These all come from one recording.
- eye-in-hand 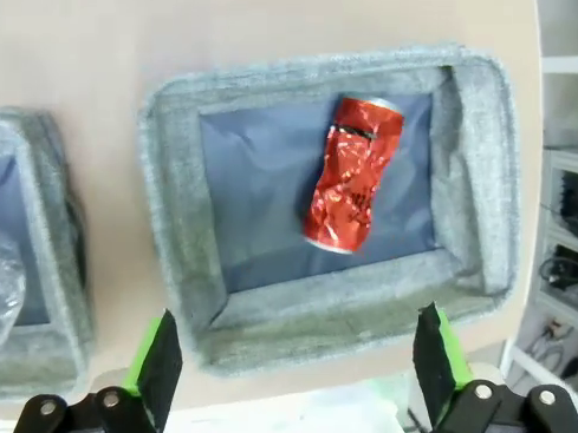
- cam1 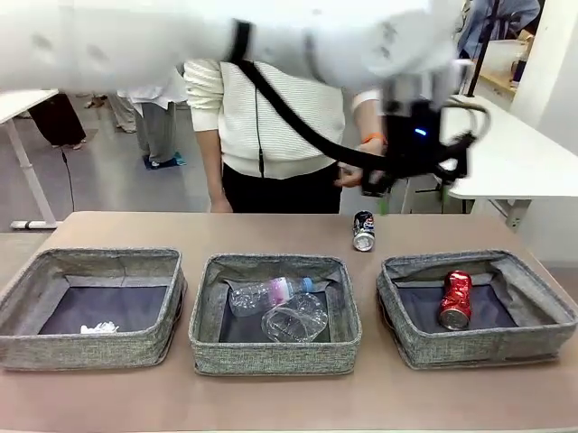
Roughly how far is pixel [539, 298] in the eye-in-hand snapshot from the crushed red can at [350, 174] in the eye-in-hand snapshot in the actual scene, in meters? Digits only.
1.518
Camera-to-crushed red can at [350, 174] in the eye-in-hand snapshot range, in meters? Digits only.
0.335
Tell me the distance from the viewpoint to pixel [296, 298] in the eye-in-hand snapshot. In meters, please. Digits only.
0.381
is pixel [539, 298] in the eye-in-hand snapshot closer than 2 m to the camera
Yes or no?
Yes.
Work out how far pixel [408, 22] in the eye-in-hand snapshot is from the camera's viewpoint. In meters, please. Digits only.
0.354
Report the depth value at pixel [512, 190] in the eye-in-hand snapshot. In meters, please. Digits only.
0.326
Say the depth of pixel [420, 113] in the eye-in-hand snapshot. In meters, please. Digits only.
0.370
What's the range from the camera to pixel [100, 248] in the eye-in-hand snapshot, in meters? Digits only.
0.340
